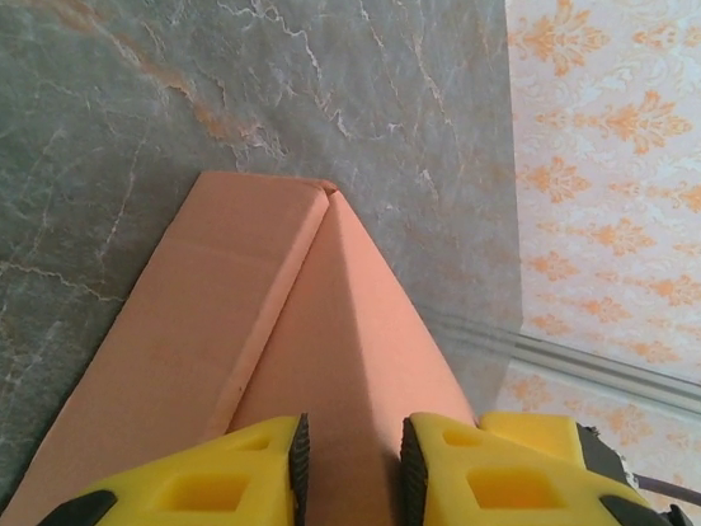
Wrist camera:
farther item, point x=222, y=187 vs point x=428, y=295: point x=428, y=295
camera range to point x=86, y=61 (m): 0.103
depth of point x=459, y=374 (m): 0.444
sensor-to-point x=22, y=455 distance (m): 0.110
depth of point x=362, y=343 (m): 0.096
